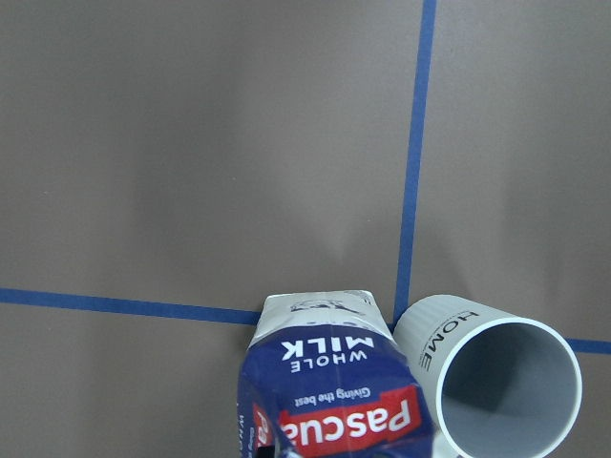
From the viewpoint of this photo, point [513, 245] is 33.8 cm away.
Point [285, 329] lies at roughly 20.6 cm from the camera.
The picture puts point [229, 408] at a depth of 32.3 cm.
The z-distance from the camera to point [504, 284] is 33.8 cm.
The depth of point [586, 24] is 33.9 cm.
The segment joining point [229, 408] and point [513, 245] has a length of 24.4 cm.
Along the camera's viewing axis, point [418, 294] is 33.2 cm out.
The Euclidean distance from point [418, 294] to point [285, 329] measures 15.7 cm.
